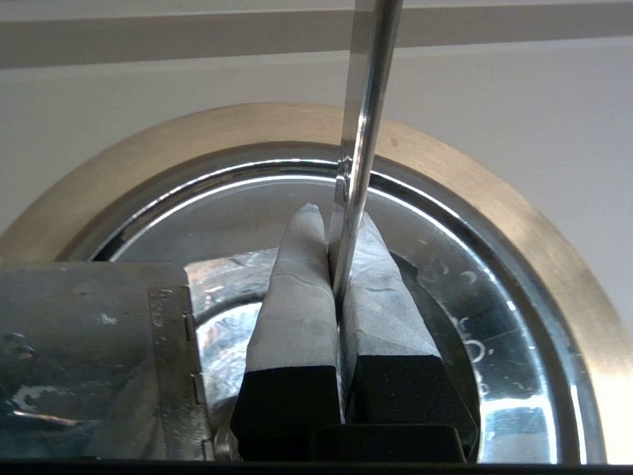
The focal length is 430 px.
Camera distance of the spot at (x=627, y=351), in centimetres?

Roughly 22.8 centimetres.

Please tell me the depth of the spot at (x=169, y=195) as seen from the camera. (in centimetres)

Roughly 21.8 centimetres.

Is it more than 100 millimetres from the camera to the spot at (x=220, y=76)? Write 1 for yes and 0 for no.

1

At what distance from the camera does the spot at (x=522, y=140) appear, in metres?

Roughly 0.290 metres.

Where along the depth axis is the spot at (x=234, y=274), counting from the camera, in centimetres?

Roughly 20.7 centimetres.

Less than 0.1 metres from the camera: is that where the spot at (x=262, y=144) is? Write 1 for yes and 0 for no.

0

